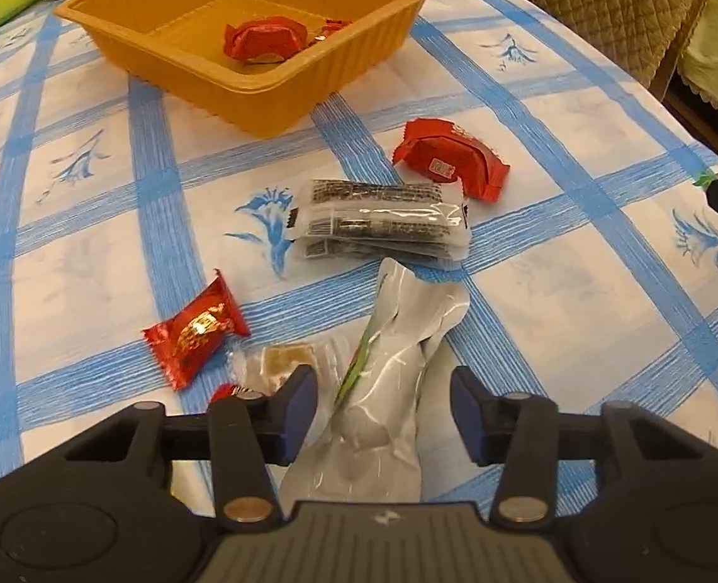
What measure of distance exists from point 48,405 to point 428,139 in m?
0.242

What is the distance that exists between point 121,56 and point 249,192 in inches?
7.25

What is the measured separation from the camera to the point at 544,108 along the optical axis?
0.306 m

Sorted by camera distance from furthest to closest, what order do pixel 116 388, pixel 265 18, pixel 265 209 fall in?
pixel 265 18 > pixel 265 209 > pixel 116 388

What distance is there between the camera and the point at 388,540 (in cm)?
5.6

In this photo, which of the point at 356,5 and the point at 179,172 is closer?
the point at 179,172

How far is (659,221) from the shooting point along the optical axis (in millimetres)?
252

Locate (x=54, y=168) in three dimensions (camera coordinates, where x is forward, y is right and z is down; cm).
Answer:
(27.1, -21.6, -8.2)

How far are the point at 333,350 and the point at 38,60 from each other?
0.445 metres

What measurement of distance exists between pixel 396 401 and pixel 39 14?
25.88 inches

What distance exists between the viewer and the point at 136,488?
6.3 cm

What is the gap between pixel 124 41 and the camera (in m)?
0.242

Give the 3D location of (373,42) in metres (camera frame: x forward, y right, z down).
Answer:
(0.288, 0.008, -0.169)

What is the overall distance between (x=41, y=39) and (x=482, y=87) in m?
0.487

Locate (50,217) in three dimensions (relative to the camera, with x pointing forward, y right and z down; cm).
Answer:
(24.7, -19.6, -4.3)

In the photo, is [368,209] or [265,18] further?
[265,18]

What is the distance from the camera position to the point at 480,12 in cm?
39.2

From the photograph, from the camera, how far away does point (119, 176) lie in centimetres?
26.5

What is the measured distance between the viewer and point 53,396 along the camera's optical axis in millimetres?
189

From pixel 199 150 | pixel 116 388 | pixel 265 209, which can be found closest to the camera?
pixel 116 388

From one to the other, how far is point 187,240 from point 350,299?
0.309 ft

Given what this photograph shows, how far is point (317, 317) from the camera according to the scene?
21.6 centimetres

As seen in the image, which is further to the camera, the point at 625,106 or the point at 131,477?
the point at 625,106
